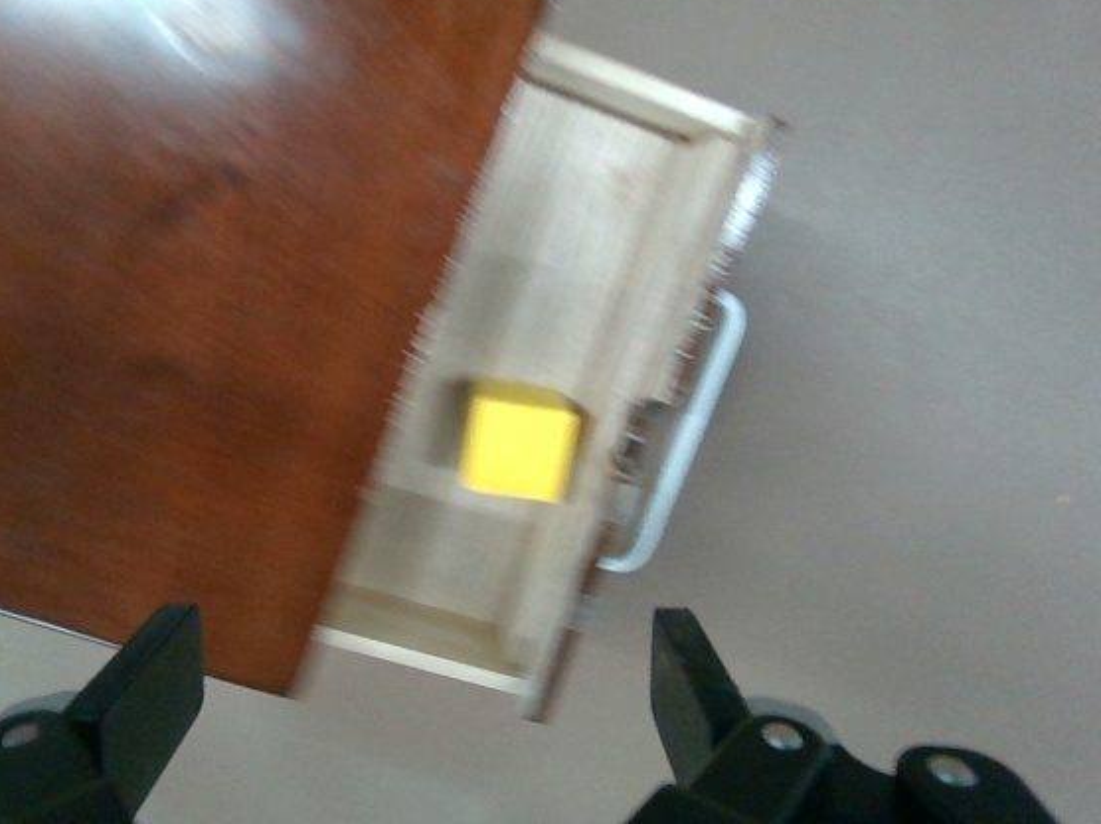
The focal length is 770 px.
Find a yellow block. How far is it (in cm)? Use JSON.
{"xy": [522, 427], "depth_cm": 39.0}
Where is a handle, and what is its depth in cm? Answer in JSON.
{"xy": [730, 329], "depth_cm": 42.0}
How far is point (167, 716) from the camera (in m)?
0.14
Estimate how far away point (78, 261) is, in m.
0.32
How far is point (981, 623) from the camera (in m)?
0.61
